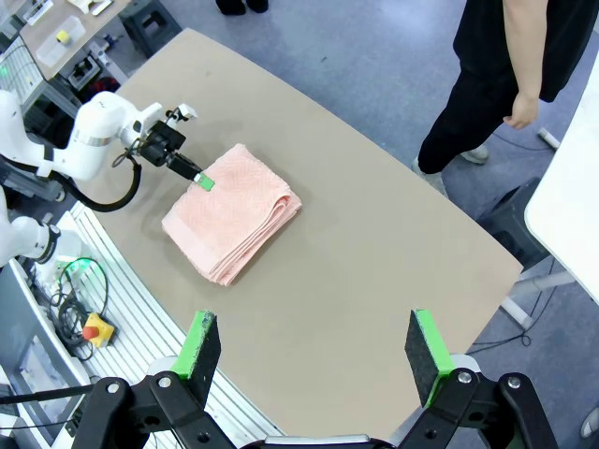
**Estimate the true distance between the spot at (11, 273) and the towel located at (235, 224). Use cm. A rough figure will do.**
That's roughly 99 cm.

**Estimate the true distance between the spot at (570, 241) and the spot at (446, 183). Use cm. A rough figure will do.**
That's roughly 104 cm.

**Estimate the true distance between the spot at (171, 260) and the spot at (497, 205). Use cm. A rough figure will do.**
That's roughly 142 cm.

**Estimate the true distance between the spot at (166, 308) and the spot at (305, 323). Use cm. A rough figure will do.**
That's roughly 32 cm.

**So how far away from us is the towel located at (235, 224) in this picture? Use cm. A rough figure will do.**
Maybe 68 cm.

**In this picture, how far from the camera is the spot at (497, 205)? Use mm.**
Somewhere near 1427 mm.

